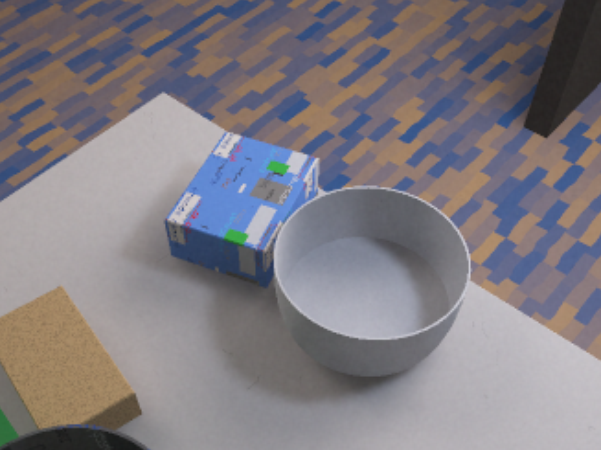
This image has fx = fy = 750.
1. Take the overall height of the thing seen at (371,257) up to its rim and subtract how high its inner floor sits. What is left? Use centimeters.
4
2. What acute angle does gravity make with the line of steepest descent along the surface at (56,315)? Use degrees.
90
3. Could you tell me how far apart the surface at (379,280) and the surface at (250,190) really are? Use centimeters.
10
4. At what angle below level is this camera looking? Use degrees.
49
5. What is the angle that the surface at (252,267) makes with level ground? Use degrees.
90
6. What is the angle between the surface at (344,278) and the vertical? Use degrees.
90
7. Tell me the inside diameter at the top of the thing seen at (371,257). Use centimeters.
11
